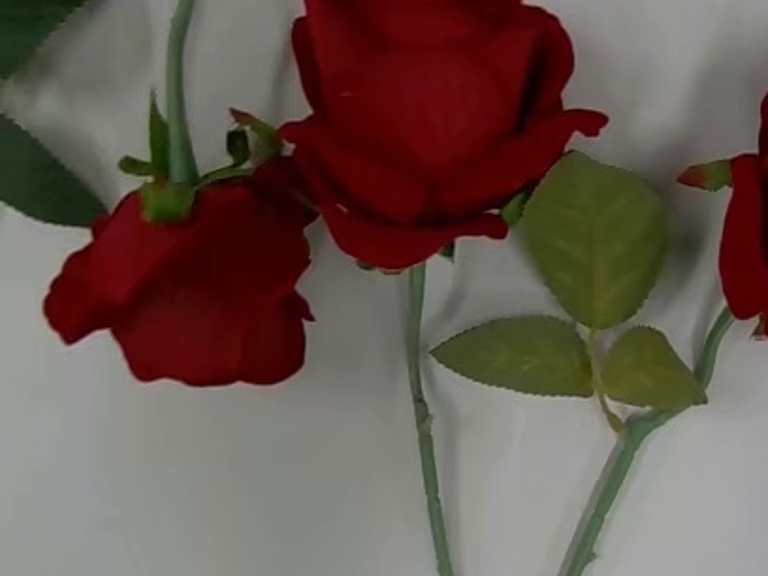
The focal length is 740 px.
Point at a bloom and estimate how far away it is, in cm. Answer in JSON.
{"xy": [422, 110], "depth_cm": 18.1}
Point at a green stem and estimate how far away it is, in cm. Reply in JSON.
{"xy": [640, 428], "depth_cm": 26.3}
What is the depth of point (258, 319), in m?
0.222
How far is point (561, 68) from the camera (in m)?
0.195
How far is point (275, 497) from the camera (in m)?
0.315
